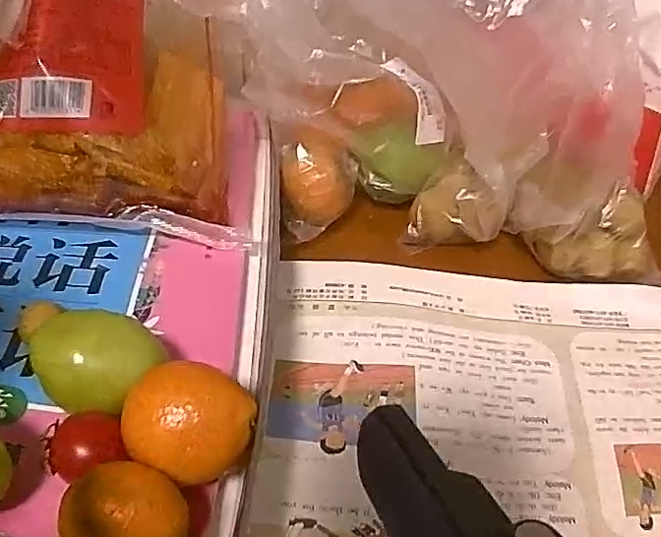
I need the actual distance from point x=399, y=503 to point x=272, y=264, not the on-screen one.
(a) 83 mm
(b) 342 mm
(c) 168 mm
c
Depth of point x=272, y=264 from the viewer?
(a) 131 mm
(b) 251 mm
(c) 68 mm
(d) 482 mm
b
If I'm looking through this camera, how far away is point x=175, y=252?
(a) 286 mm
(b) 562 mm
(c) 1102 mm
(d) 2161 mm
a
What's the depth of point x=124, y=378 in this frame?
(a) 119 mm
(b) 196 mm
b
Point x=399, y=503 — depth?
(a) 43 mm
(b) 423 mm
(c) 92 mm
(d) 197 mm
c
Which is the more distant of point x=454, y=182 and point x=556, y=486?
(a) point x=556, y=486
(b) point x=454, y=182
b
